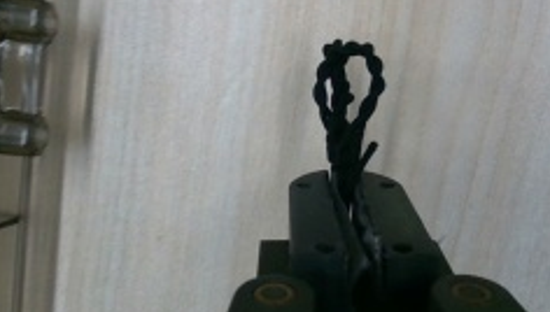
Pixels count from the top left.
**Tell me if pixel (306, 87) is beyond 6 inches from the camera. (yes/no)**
no

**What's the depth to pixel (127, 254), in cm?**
13.3

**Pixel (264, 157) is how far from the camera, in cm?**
12.7

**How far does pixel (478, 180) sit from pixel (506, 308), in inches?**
2.6

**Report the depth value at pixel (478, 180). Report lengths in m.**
0.124

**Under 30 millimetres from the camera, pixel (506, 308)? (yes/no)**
no

